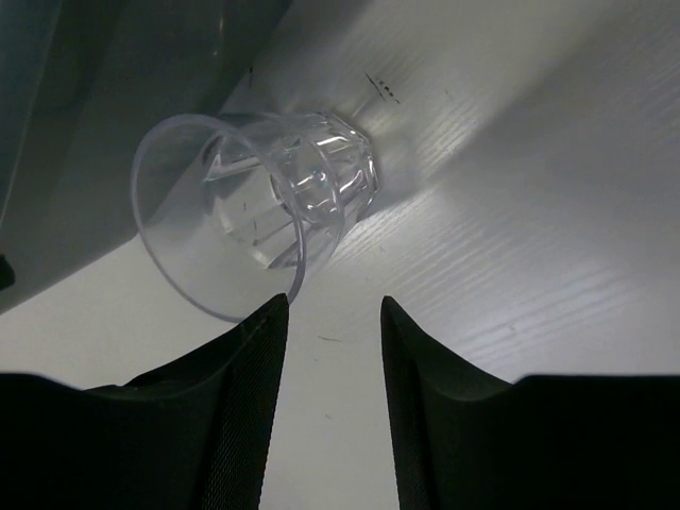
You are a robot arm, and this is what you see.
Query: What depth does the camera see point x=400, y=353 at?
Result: 9.4 centimeters
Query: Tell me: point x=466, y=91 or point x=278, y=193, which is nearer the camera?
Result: Point x=466, y=91
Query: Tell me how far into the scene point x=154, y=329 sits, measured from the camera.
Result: 36.1 centimeters
